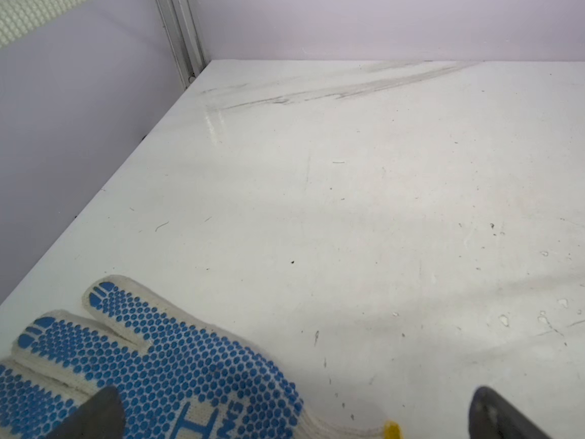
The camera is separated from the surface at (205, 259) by 8.9 inches.
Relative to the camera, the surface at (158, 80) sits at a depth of 15.9 inches.
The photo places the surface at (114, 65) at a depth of 13.4 inches.
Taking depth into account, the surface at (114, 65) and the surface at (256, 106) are 5.7 inches apart.
